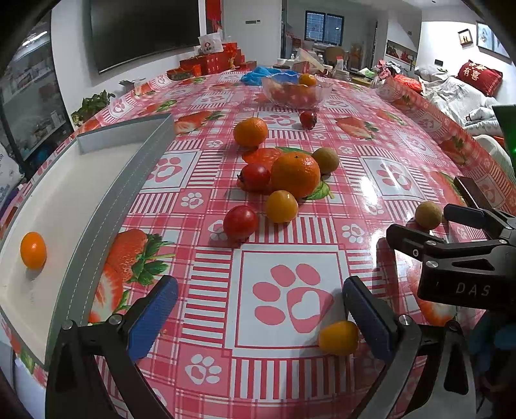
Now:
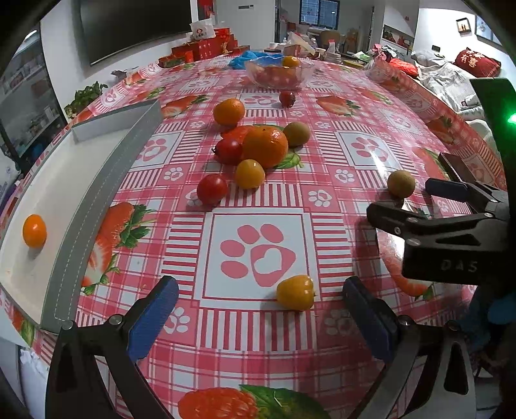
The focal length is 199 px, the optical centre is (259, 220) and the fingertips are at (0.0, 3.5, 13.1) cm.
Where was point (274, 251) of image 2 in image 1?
[312, 294]
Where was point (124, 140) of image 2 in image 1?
[138, 154]
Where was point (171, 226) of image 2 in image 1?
[193, 263]
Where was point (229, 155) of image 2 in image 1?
[255, 182]
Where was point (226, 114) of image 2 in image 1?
[249, 135]
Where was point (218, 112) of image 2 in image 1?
[240, 132]
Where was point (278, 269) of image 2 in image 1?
[316, 314]
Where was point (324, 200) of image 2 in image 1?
[357, 235]
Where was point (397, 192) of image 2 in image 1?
[425, 225]
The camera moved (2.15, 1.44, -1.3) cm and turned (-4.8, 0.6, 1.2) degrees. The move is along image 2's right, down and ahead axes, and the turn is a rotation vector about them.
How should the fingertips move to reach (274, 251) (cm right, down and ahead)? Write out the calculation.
Same point in image 1: (312, 294)
Lens distortion: small
Without the rotation = (312, 294) rotated by (4.8, -0.6, -1.2) degrees = (310, 274)
Parallax in x = 310 - 274 = 36 px
Pixels from centre = 310 - 259 = 51 px
Depth = (focal length * move right - pixels from centre * move ahead) / parallax = (199 * 2.15 - 51 * (-1.3)) / 36 = (427.85 - (-66.3)) / 36 = 494.15 / 36 = 13.7 cm
Right of the camera = (x - centre x) * depth / focal length = (274 - 259) * 13.7 / 199 = 1.0 cm
Down from the camera = (y - centre y) * depth / focal length = (251 - 220) * 13.7 / 199 = 2.1 cm
Offset = (right, down, depth) - fingertips = (1.0, 2.1, 13.7) - (0.0, 3.5, 13.1) = (1.0, -1.4, 0.6) cm
Between the fingers? maybe
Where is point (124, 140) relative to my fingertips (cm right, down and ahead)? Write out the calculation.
Same point in image 1: (138, 154)
Lens distortion: too large to triangulate
Estimated depth ≈ 15.7 cm
Right of the camera ≈ -13.8 cm
Down from the camera ≈ -8.2 cm
Offset = (right, down, depth) - fingertips = (-13.8, -8.2, 15.7) - (0.0, 3.5, 13.1) = (-13.8, -11.7, 2.6) cm
Between the fingers? no
